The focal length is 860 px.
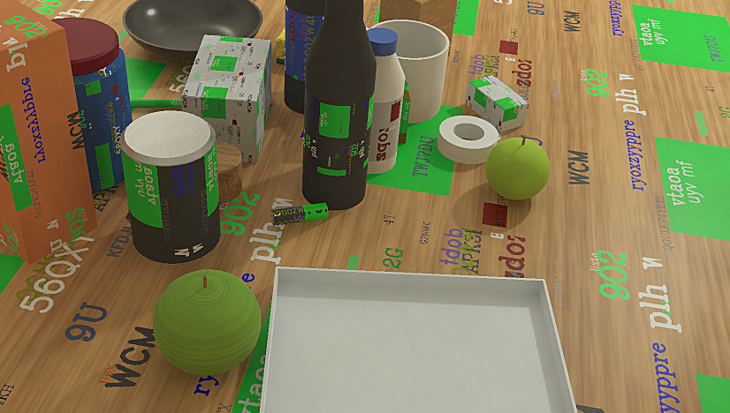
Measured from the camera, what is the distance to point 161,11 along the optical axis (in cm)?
102.7

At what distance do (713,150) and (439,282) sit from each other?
39.0cm

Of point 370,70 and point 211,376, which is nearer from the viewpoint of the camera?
point 211,376

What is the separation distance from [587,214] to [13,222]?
0.506 meters

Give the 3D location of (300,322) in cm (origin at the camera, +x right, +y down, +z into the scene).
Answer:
(-5.1, 9.1, 67.1)

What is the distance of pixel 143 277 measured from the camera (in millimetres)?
702

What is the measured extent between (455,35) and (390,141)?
0.311m

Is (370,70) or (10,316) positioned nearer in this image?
(10,316)

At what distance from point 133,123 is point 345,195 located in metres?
0.201

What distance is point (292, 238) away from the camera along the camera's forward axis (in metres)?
0.752

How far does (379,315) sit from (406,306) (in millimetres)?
24

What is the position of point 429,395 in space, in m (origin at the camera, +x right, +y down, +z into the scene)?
(0.047, 0.138, 0.623)

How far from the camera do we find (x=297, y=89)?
89.3 centimetres

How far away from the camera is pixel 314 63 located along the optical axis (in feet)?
2.316

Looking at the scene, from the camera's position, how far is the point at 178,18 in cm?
103.5

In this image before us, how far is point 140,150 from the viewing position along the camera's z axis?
65.3 cm

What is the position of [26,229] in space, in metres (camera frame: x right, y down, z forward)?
(-0.270, 0.018, 0.684)

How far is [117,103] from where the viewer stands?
2.436 ft

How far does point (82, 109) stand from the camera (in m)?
0.721

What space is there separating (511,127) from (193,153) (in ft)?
1.272
